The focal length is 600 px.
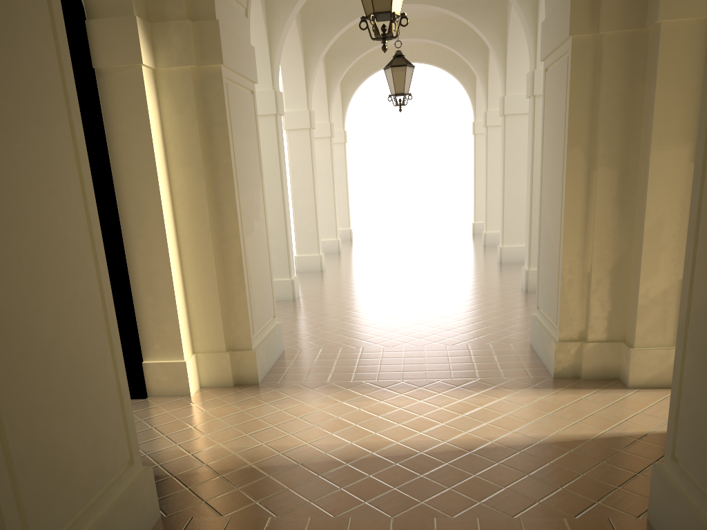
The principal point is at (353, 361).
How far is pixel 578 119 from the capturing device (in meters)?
6.23

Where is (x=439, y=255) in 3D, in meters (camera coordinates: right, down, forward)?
(2.51, -3.09, 17.68)

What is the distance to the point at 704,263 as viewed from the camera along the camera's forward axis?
3.35 m

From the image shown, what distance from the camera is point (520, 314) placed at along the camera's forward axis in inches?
398

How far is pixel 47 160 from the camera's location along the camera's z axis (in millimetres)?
3352

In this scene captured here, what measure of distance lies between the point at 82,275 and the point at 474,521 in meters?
3.05

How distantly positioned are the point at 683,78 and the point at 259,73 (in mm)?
7830

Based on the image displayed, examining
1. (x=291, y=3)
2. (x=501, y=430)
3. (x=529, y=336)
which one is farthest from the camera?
(x=291, y=3)

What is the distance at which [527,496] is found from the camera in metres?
4.53

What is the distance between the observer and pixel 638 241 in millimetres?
6265

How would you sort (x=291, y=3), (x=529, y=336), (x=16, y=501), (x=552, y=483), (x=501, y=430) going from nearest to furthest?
(x=16, y=501)
(x=552, y=483)
(x=501, y=430)
(x=529, y=336)
(x=291, y=3)

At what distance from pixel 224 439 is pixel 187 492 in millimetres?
1009

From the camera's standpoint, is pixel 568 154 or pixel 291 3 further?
pixel 291 3

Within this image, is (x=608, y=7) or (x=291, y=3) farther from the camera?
(x=291, y=3)

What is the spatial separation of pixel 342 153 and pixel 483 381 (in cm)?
1747

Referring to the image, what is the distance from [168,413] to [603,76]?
18.6 ft

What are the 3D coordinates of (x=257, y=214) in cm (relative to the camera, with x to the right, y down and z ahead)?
(-122, -188, 774)

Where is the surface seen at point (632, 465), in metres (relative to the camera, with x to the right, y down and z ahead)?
(2.26, 0.84, 4.90)

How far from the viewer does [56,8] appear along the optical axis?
11.4ft

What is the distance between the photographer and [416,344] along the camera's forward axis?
8.69 m

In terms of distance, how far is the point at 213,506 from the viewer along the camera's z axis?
15.3ft

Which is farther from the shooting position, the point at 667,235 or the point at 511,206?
the point at 511,206

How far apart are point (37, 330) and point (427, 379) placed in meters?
4.77
